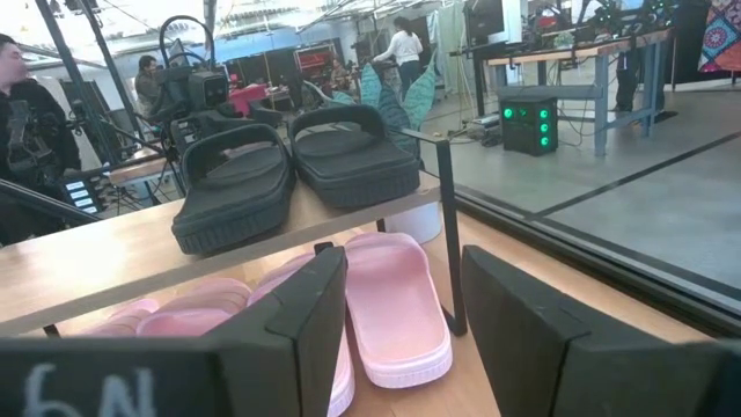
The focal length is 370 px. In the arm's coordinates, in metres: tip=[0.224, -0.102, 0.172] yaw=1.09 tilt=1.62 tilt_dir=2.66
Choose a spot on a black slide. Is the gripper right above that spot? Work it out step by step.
Black slide: pixel (237, 200)
Going straight down, the gripper lands at: (425, 379)
Error right in the picture ≈ -0.097 m
Error up in the picture ≈ 0.127 m
Picture right, in the arm's axes = (cos(yaw), sin(yaw)) = (cos(1.09), sin(1.09)) = (0.462, 0.887)
Picture up, in the arm's axes = (-sin(yaw), cos(yaw)) = (-0.887, 0.462)
Move = error right · picture right + error up · picture up = -0.097 · (0.462, 0.887) + 0.127 · (-0.887, 0.462) = (-0.157, -0.027) m
Target = tip + move = (0.224, -0.102) + (-0.157, -0.027) = (0.067, -0.129) m
Length of the move = √((-0.157)² + (-0.027)²) = 0.159 m
Lined up (within 0.02 m)? 0.159 ≥ 0.02, so no
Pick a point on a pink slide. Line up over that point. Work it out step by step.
Pink slide: pixel (402, 335)
Going straight down, the gripper lands at: (425, 379)
Error right in the picture ≈ -0.013 m
Error up in the picture ≈ 0.167 m
Picture right, in the arm's axes = (cos(yaw), sin(yaw)) = (cos(1.09), sin(1.09)) = (0.462, 0.887)
Picture up, in the arm's axes = (-sin(yaw), cos(yaw)) = (-0.887, 0.462)
Move = error right · picture right + error up · picture up = -0.013 · (0.462, 0.887) + 0.167 · (-0.887, 0.462) = (-0.154, 0.066) m
Target = tip + move = (0.224, -0.102) + (-0.154, 0.066) = (0.070, -0.036) m
Length of the move = √((-0.154)² + 0.066²) = 0.168 m
Lined up before the move (within 0.02 m)? 0.168 ≥ 0.02, so no
